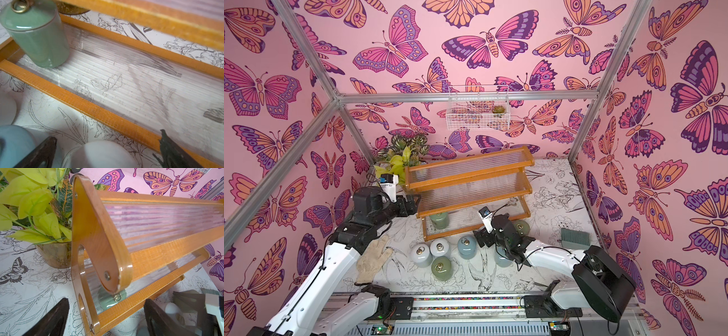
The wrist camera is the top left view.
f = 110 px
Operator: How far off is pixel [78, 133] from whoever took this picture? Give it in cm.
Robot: 17.8
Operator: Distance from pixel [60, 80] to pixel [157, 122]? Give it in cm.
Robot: 19.9
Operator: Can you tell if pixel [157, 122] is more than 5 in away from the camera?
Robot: yes
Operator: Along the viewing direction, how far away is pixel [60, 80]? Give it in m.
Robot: 0.218
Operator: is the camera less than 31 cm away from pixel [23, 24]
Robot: yes
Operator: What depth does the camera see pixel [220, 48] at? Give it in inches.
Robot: 2.4
